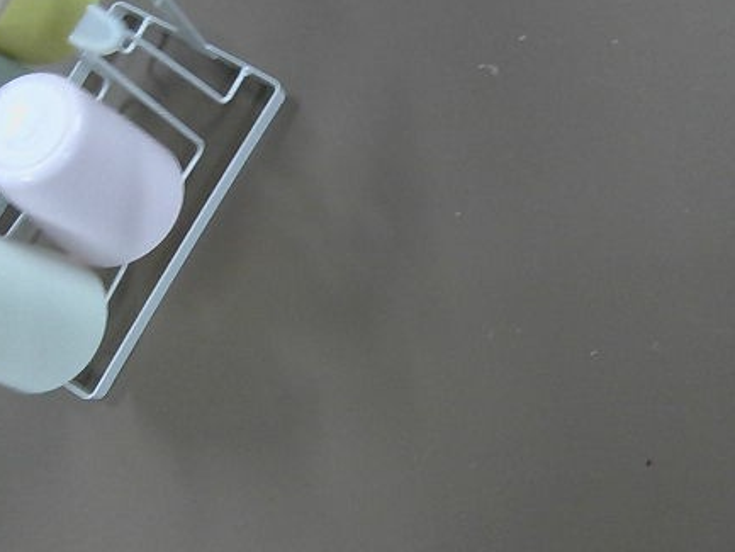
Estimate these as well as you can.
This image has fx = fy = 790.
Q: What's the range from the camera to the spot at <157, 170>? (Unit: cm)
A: 38.3 centimetres from the camera.
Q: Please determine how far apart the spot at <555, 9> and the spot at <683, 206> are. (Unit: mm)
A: That's roughly 139 millimetres.
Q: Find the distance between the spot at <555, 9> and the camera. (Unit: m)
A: Roughly 0.478 metres.
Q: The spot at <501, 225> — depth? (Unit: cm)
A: The camera is 45.9 centimetres from the spot at <501, 225>.
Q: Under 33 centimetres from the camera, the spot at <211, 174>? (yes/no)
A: No
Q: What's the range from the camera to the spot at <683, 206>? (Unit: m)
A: Roughly 0.447 metres from the viewpoint.
